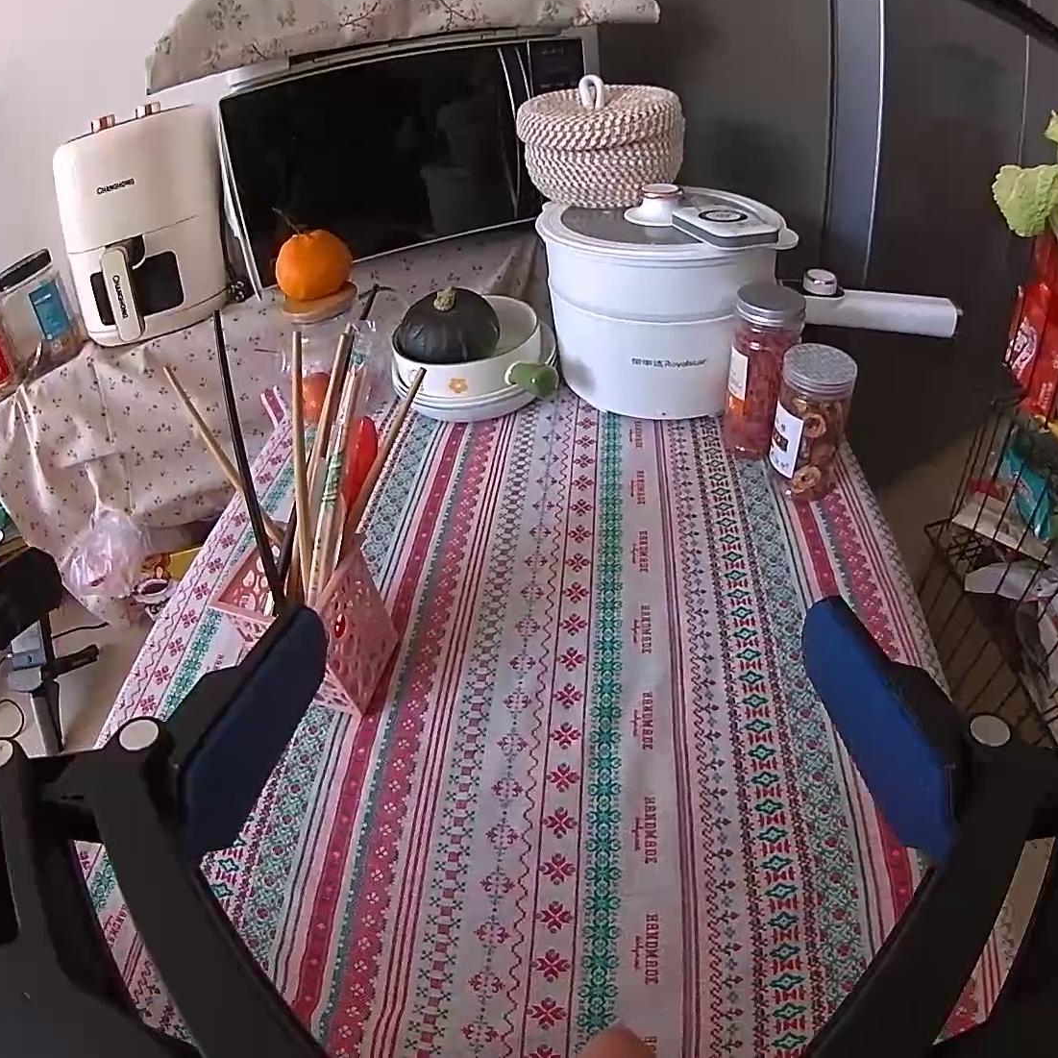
### How much is the width of the dark green squash near (x=450, y=327) in cm?
9.9 cm

### For this photo, is the white pot near (x=642, y=301) or the light wooden chopstick near (x=274, y=530) closer to the camera?
the light wooden chopstick

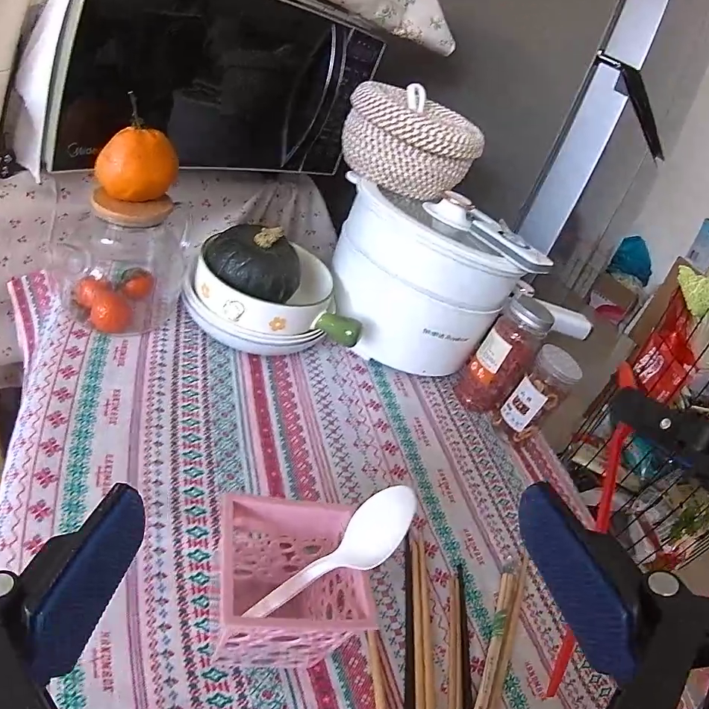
### For this photo, is the white plastic spoon near (x=378, y=526) or the pink basket near (x=269, y=536) closer to the camera?
the white plastic spoon

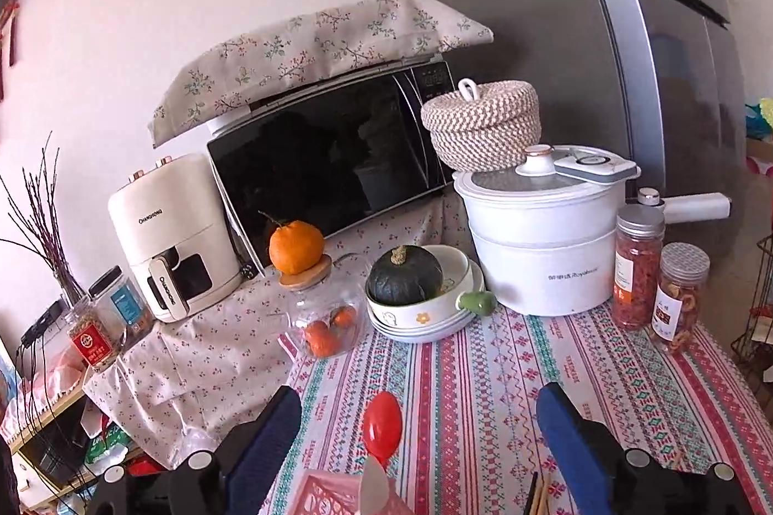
### For this photo, is the dark squash near (x=405, y=275) or the microwave near (x=338, y=151) closer to the camera?
the dark squash

